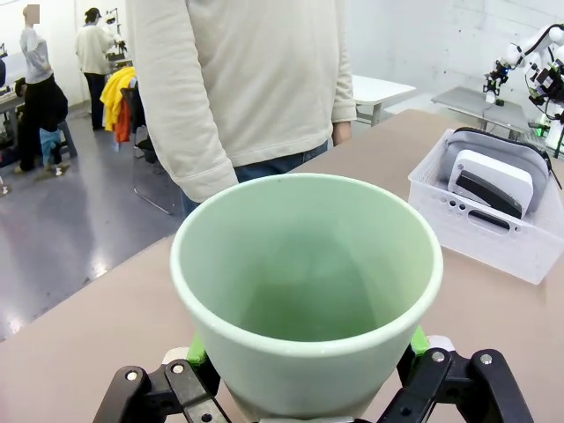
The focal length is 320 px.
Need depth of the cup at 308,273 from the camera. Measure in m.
0.14
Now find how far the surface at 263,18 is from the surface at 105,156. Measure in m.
3.17
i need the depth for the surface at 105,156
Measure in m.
2.91
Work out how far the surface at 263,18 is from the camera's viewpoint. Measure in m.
0.40
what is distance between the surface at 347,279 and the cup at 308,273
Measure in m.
0.02
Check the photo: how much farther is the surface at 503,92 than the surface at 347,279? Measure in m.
2.26
